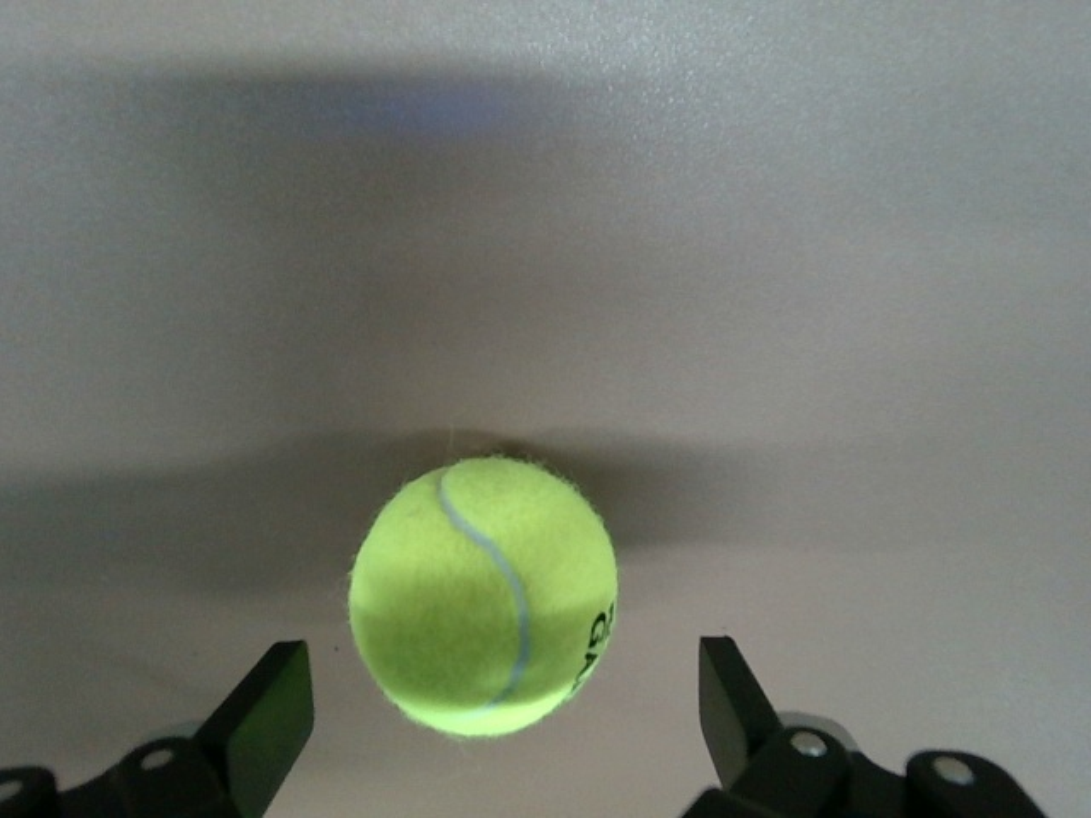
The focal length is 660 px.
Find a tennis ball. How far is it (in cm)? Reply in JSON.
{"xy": [483, 588], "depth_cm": 14.1}
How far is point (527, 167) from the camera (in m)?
0.154
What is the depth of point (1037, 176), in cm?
16.4
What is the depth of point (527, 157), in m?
0.154
